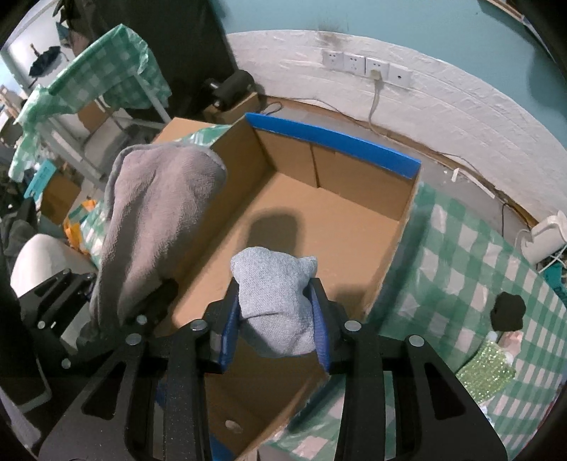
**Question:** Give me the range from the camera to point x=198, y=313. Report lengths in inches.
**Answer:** 10.5 inches

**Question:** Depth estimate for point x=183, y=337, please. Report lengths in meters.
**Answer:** 0.068 meters

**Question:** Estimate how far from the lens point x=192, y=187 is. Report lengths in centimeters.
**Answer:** 15.2 centimeters

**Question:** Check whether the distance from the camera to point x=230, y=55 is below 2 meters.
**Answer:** yes

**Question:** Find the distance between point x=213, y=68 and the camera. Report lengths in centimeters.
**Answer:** 79.9 centimeters

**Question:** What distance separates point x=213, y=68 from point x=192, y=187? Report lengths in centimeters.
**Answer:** 100.0 centimeters

